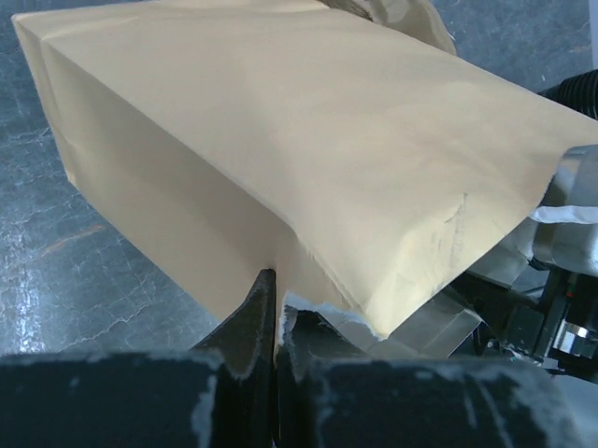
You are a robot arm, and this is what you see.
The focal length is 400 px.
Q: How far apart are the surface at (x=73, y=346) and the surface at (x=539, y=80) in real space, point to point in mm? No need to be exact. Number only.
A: 730
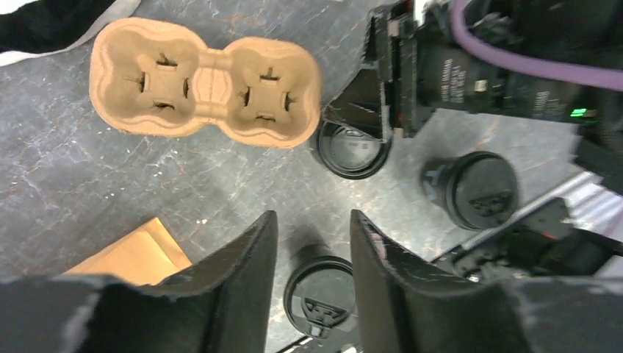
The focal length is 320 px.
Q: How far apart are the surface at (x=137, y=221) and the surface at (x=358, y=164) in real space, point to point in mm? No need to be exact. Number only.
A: 283
